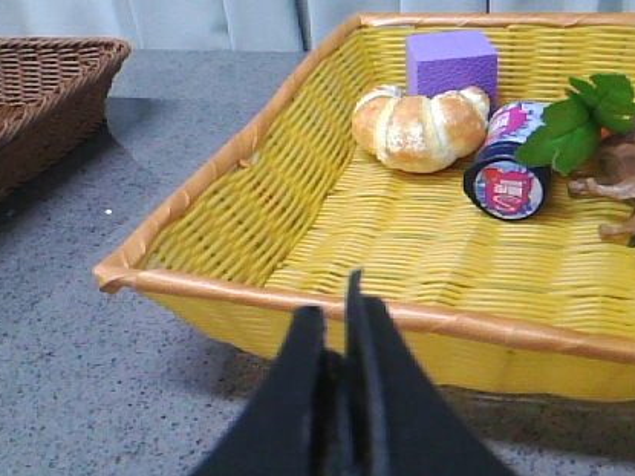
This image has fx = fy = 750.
**To bring the brown toy animal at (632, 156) to the middle of the view, should the viewport pan right or left?**
Right

**To shift a zoomed-in viewing window from the purple block at (449, 60) over to the brown toy animal, would the window move right or left?**
Right

**If the yellow basket at (531, 305) were slid sideways to the nearer side edge of the photo, which edge would it reach, left or right?**
Right

